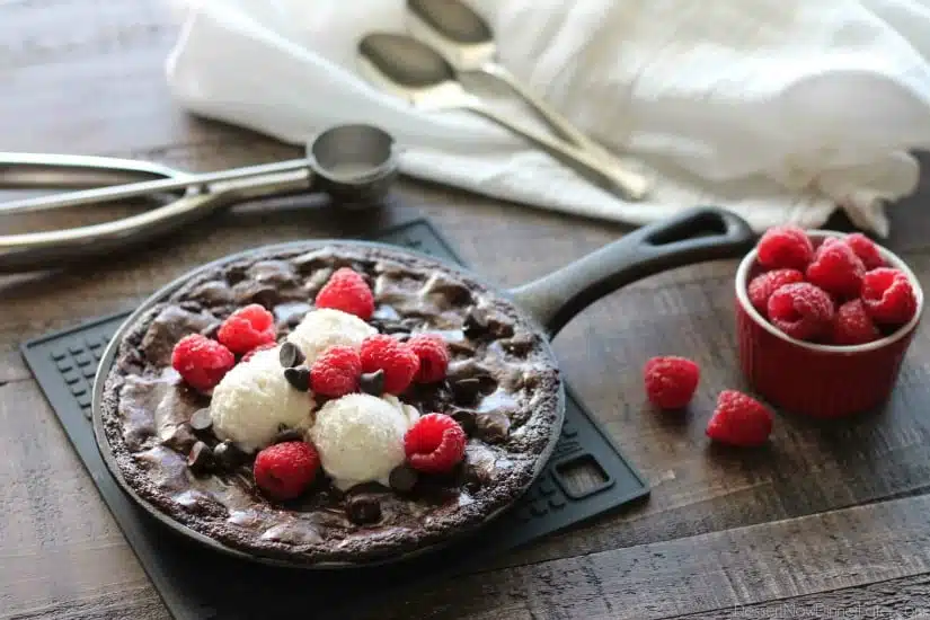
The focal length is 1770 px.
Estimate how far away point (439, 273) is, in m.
0.725
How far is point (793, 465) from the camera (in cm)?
68.1
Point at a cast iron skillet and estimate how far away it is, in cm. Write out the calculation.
Pixel: (534, 307)
Edge pixels: (111, 469), (746, 226)
Size in pixels = sqrt((746 - 111)^2 + (469 - 226)^2) = 680 px
True size: about 27.8 cm
Depth = focal length * true size / size in pixels = 1770 * 27.8 / 680 = 72.4 cm
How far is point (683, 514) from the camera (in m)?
0.664
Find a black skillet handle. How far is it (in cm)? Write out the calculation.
Pixel: (635, 262)
Edge pixels: (522, 307), (743, 221)
Size in pixels = sqrt((743 - 522)^2 + (307 - 221)^2) = 237 px
True size: about 9.7 cm
Depth = focal length * true size / size in pixels = 1770 * 9.7 / 237 = 72.4 cm
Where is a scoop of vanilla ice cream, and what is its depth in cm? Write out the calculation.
Pixel: (361, 439)
Edge pixels: (320, 462), (413, 407)
Size in pixels = sqrt((413 - 320)^2 + (462 - 407)^2) = 108 px
True size: about 3.9 cm
Depth = focal length * true size / size in pixels = 1770 * 3.9 / 108 = 63.9 cm
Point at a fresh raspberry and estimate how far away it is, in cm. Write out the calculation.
Pixel: (802, 310)
Edge pixels: (769, 302), (832, 319)
Size in pixels = sqrt((832 - 769)^2 + (319 - 302)^2) = 65 px
True size: about 2.5 cm
Depth = focal length * true size / size in pixels = 1770 * 2.5 / 65 = 68.1 cm
